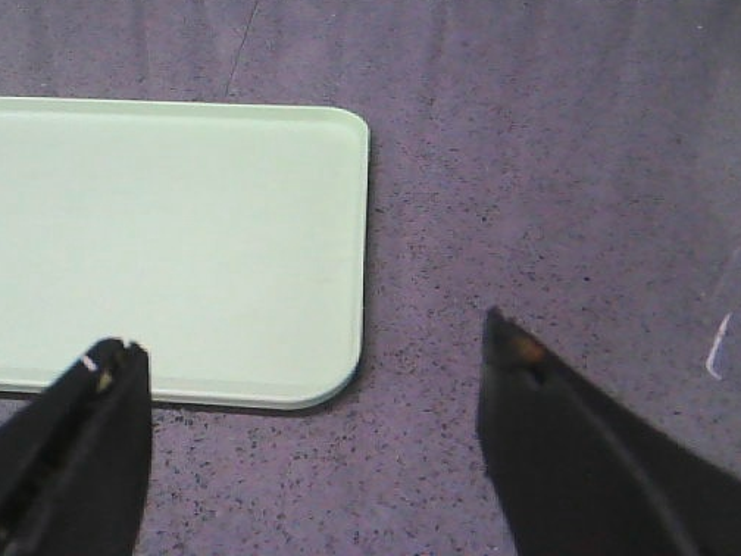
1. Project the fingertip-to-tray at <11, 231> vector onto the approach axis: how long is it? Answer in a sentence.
Only counting the approach direction, the tray at <11, 231> is forward of the fingertip plane by 30.3 centimeters.
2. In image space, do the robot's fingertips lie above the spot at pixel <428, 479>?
Yes.
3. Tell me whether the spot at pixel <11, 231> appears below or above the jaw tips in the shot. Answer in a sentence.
The spot at pixel <11, 231> appears above the jaw tips in the shot.
